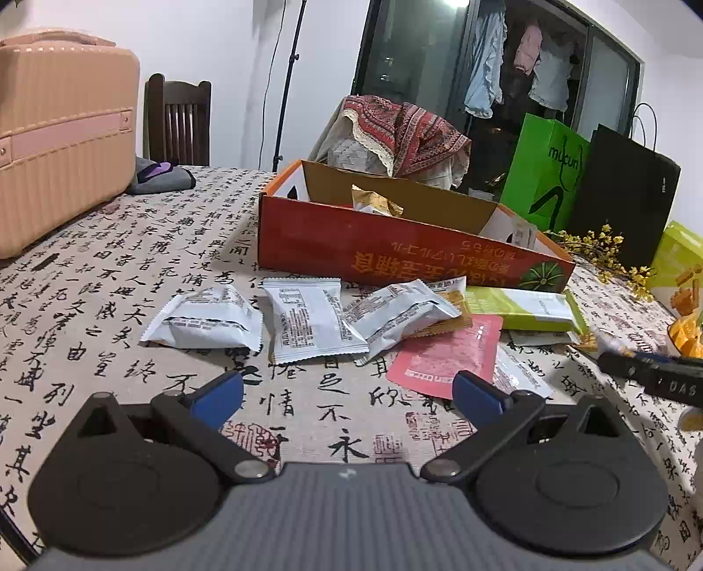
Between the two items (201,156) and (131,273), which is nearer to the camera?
(131,273)

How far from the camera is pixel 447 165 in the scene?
124.8 centimetres

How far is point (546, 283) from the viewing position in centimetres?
30.8

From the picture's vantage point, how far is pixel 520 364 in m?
0.227

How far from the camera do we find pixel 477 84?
212.7 cm

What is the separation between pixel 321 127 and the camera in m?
1.713

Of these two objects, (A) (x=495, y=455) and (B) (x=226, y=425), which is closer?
(A) (x=495, y=455)

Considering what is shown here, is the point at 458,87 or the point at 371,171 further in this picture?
the point at 458,87

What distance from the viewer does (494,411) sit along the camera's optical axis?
0.327 feet

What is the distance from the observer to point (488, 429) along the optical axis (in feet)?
0.241

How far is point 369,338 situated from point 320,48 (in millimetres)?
1862

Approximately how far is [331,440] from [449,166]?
1.325 metres

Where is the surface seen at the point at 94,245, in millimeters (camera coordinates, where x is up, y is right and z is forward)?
(52, -279, 279)

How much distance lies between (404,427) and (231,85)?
164.4cm

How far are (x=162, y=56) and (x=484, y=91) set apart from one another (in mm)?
2437

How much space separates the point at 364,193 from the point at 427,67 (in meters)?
1.984

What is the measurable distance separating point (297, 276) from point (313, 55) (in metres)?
1.738

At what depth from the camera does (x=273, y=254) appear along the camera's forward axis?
293 millimetres

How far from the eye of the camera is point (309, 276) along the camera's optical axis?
30.5cm

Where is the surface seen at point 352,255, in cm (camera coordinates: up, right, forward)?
(3.3, 0.3, 29.4)

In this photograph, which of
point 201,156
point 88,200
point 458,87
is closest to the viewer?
point 88,200

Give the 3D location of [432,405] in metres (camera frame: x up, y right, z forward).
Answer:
(-0.071, 0.052, 0.194)

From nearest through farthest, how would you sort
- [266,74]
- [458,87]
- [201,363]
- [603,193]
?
[201,363]
[603,193]
[266,74]
[458,87]
